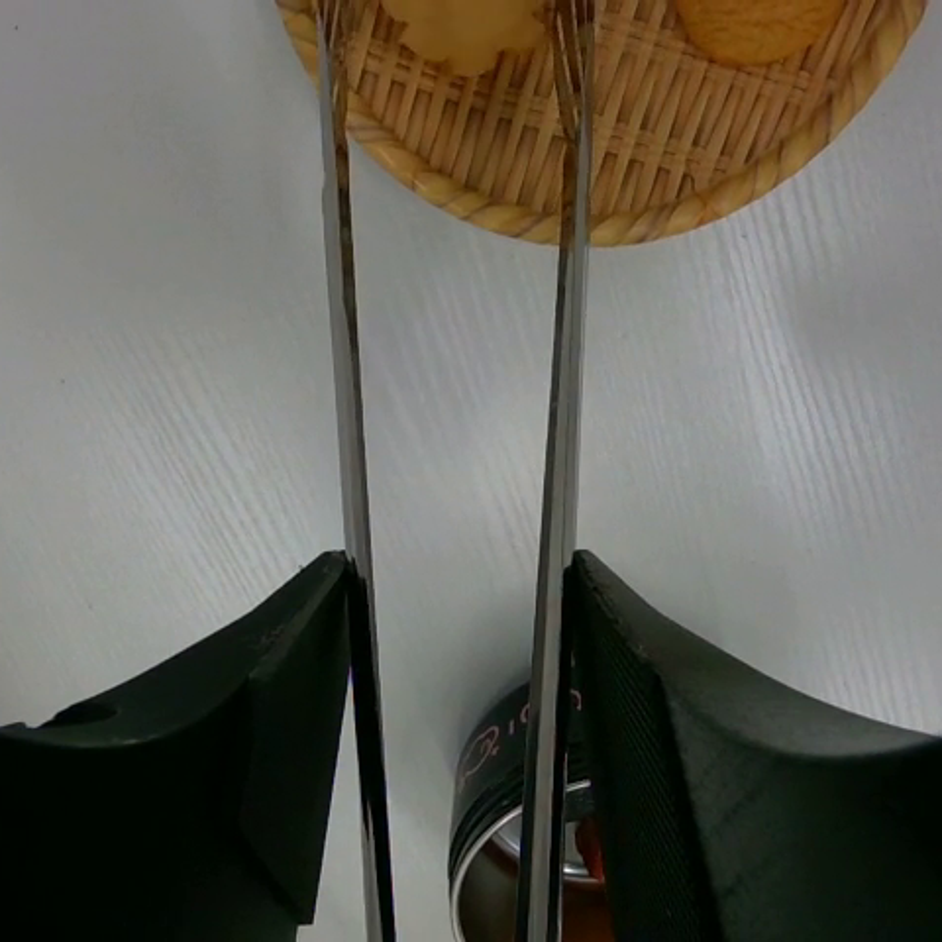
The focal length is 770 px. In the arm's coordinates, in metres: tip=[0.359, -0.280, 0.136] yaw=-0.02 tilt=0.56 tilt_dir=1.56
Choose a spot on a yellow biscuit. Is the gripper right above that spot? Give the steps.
Yellow biscuit: at (736, 30)
Where the gripper would land: (463, 423)
Gap right in the picture ≈ 0.074 m
Gap up in the picture ≈ 0.113 m
Picture right, in the arm's axes = (cos(yaw), sin(yaw)) = (cos(-0.02), sin(-0.02)) = (1.000, -0.020)
Picture up, in the arm's axes = (-sin(yaw), cos(yaw)) = (0.020, 1.000)
Move = gap right × picture right + gap up × picture up = 0.074 × (1.000, -0.020) + 0.113 × (0.020, 1.000) = (0.076, 0.112) m
Goal = tip + move = (0.359, -0.280) + (0.076, 0.112) = (0.435, -0.168) m
Distance to move = √(0.076² + 0.112²) = 0.135 m
Lined up (within 0.02 m)? 0.135 ≥ 0.02, so no
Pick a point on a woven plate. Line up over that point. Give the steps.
Woven plate: at (697, 136)
Where the gripper would land: (463, 423)
Gap right in the picture ≈ 0.067 m
Gap up in the picture ≈ 0.088 m
Picture right, in the arm's axes = (cos(yaw), sin(yaw)) = (cos(-0.02), sin(-0.02)) = (1.000, -0.020)
Picture up, in the arm's axes = (-sin(yaw), cos(yaw)) = (0.020, 1.000)
Move = gap right × picture right + gap up × picture up = 0.067 × (1.000, -0.020) + 0.088 × (0.020, 1.000) = (0.069, 0.087) m
Goal = tip + move = (0.359, -0.280) + (0.069, 0.087) = (0.428, -0.193) m
Distance to move = √(0.069² + 0.087²) = 0.111 m
Lined up before the move (within 0.02 m)? 0.111 ≥ 0.02, so no
